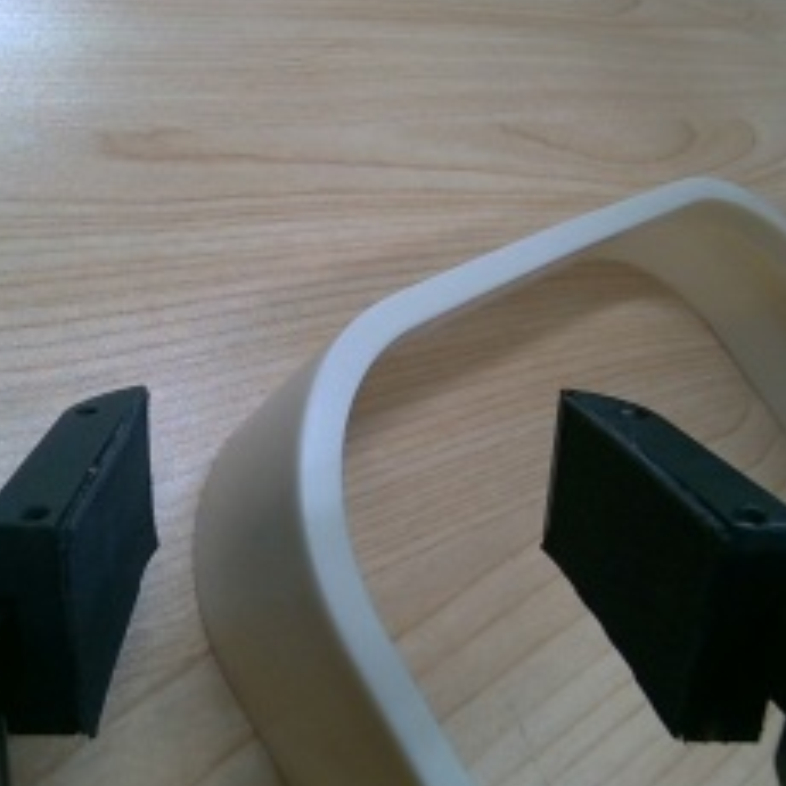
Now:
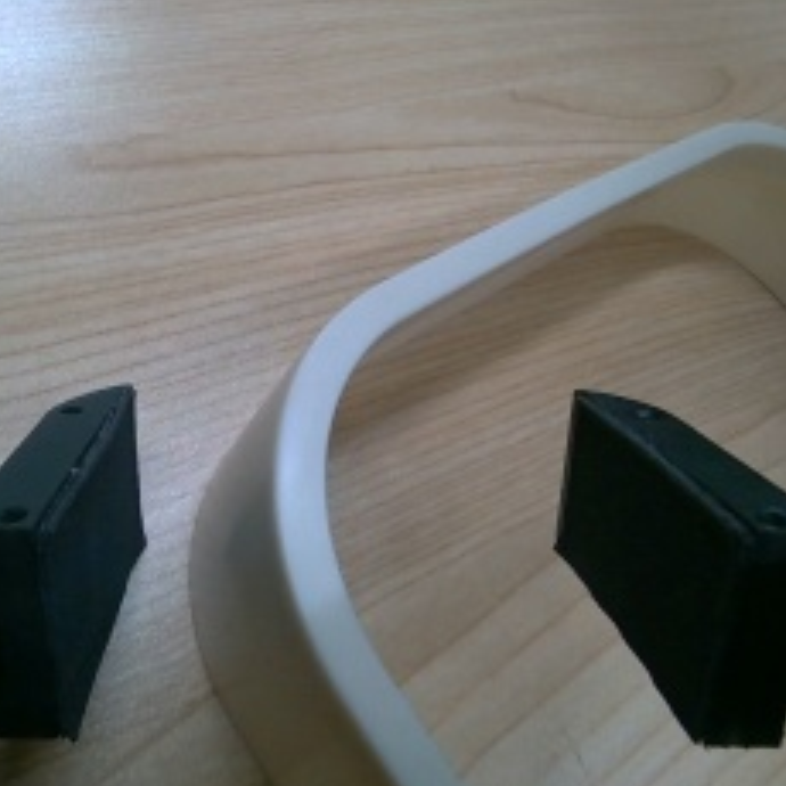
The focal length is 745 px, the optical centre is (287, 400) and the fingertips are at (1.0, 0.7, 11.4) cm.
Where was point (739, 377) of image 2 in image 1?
[681, 406]
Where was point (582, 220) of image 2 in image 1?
[569, 252]
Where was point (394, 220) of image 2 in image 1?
[391, 233]
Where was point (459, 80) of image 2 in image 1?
[456, 107]
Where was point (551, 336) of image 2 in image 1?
[523, 354]
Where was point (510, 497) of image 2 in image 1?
[479, 496]
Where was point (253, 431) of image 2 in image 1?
[265, 418]
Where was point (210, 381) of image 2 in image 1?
[219, 367]
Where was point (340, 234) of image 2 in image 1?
[342, 241]
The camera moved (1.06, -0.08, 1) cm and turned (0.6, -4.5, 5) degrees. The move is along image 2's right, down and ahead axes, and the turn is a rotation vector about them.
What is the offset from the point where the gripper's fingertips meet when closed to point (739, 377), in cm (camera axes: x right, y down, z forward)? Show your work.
Match in image 1: (681, 406)
Lens distortion: small
Without the rotation = (681, 406) rotated by (-0.6, 4.5, -5) degrees = (758, 376)
Disparity in x = 758 - 739 = 19 px
Pixels from centre = 758 - 287 = 471 px
Depth = (focal length * move right - pixels from centre * move ahead) / disparity = (745 * 1.06 - 471 * 1) / 19 = (789.7 - 471) / 19 = 318.7 / 19 = 16.8 cm
Right of the camera = (x - centre x) * depth / focal length = (739 - 287) * 16.8 / 745 = 10.2 cm
Down from the camera = (y - centre y) * depth / focal length = (377 - 400) * 16.8 / 745 = -0.5 cm
From the fingertips = (right, down, depth) - fingertips = (10.2, -0.5, 16.8) - (1.0, 0.7, 11.4) = (9.2, -1.2, 5.4) cm
Between the fingers? no
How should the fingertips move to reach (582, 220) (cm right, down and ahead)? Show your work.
Match in image 1: (569, 252)
Lens distortion: small
Without the rotation = (569, 252) rotated by (-0.6, 4.5, -5) degrees = (623, 228)
Disparity in x = 623 - 582 = 41 px
Pixels from centre = 623 - 287 = 336 px
Depth = (focal length * move right - pixels from centre * move ahead) / disparity = (745 * 1.06 - 336 * 1) / 41 = (789.7 - 336) / 41 = 453.7 / 41 = 11.1 cm
Right of the camera = (x - centre x) * depth / focal length = (582 - 287) * 11.1 / 745 = 4.4 cm
Down from the camera = (y - centre y) * depth / focal length = (220 - 400) * 11.1 / 745 = -2.7 cm
From the fingertips = (right, down, depth) - fingertips = (4.4, -2.7, 11.1) - (1.0, 0.7, 11.4) = (3.4, -3.4, -0.3) cm
Between the fingers? no
